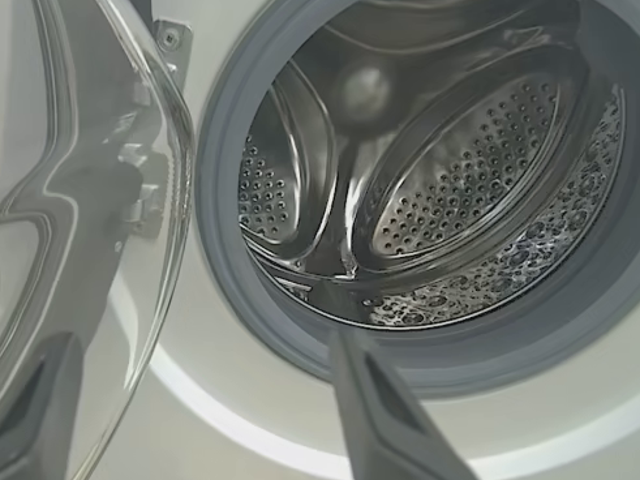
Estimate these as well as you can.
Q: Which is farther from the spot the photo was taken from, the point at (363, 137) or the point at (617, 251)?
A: the point at (363, 137)
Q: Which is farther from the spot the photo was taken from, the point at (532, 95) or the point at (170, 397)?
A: the point at (532, 95)
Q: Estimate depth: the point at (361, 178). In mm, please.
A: 667 millimeters
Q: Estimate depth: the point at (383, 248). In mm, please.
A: 689 millimeters
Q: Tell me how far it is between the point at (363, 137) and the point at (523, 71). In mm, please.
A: 155 millimeters
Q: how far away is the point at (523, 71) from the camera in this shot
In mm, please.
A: 635 millimeters
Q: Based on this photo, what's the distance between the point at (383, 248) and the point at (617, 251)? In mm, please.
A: 274 millimeters
